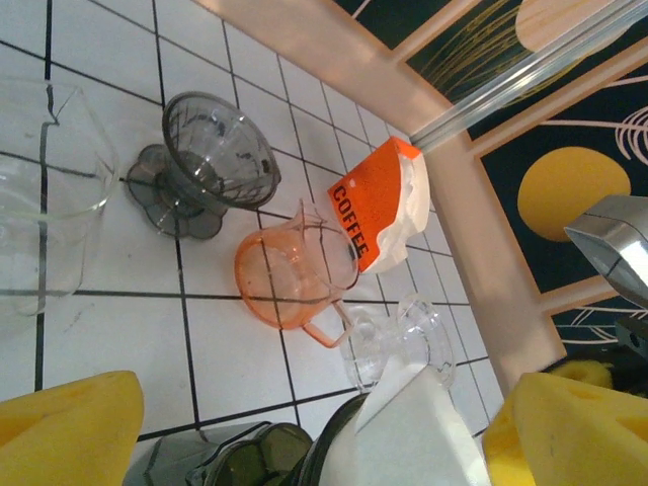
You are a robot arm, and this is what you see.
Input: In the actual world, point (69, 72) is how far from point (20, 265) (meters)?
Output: 0.182 m
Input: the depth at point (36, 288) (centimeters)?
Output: 25.5 cm
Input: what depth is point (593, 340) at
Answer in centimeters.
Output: 68.7 cm
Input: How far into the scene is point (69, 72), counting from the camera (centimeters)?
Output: 33.7 cm
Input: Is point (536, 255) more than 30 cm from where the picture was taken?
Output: yes
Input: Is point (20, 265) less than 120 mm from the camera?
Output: no
